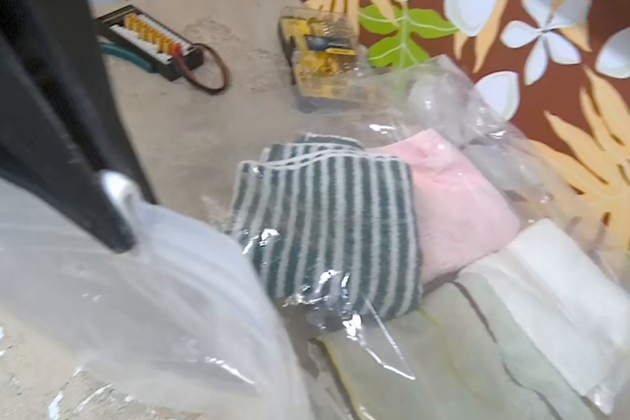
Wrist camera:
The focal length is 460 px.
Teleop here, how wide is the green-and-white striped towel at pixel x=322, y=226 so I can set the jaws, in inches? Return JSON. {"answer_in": 6.9}
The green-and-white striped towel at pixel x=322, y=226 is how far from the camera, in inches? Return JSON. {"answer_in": 17.1}
